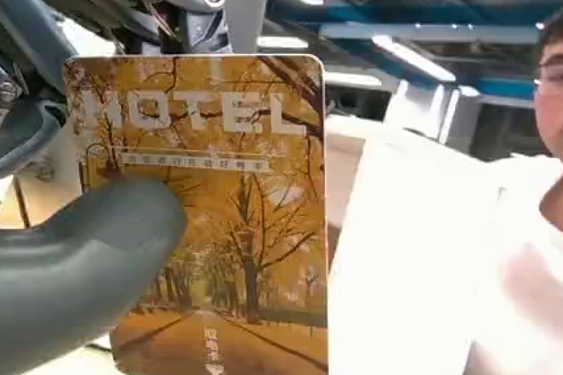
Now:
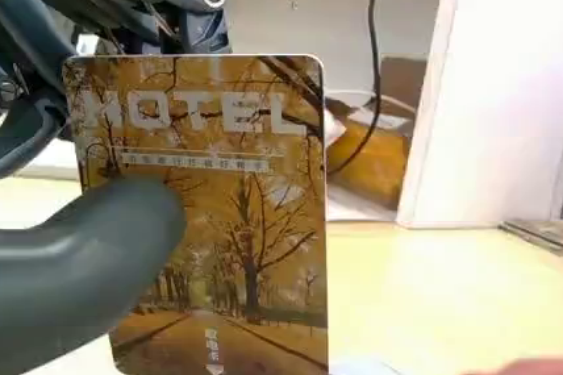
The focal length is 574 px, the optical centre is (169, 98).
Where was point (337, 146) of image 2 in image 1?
hidden
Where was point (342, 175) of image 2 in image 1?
hidden
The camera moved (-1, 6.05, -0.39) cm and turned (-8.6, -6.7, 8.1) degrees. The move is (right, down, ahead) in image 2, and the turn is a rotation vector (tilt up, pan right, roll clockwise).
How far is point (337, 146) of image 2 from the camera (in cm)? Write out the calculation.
In image 1: hidden, so can't triangulate
Depth by eye ≈ 57.2 cm
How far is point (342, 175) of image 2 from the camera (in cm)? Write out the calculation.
In image 1: hidden, so can't triangulate
Depth by eye ≈ 56.1 cm
